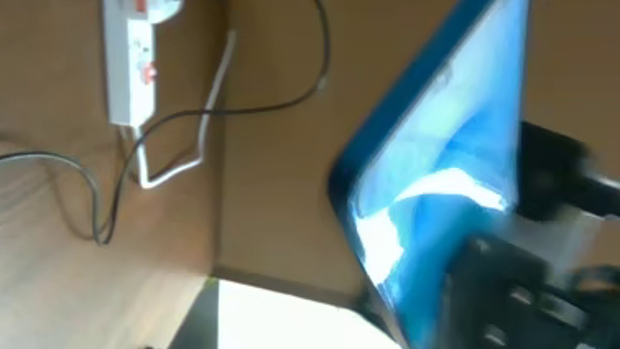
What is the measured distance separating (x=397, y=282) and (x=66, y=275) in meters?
0.39

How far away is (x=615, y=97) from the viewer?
0.81m

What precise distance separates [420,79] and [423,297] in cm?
9.9

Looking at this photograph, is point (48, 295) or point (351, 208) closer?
point (351, 208)

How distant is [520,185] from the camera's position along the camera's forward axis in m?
0.28

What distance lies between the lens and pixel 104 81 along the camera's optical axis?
0.49m

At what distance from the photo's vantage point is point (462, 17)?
0.13 m

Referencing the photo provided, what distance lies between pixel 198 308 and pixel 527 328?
761mm

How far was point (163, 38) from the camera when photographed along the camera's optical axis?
2.012 ft

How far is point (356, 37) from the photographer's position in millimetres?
842

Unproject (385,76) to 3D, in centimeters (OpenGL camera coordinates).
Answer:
(11.3, 15.0, -85.4)

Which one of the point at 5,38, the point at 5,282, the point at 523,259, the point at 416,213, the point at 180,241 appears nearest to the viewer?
the point at 416,213

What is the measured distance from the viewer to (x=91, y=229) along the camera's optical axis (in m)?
0.49

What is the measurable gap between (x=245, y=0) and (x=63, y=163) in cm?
51.2

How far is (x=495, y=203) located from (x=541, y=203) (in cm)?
7.2

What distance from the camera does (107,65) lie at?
1.592 ft

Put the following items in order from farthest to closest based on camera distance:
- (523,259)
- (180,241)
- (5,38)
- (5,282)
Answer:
(180,241)
(5,282)
(5,38)
(523,259)

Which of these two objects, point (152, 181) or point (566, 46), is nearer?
point (152, 181)

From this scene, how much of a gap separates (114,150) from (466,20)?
1.502 feet

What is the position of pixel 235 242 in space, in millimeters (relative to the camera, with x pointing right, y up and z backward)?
(-143, -130, -1007)

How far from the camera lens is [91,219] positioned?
1.614ft

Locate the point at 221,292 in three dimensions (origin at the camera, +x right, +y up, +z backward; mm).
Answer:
(-178, -234, -1041)
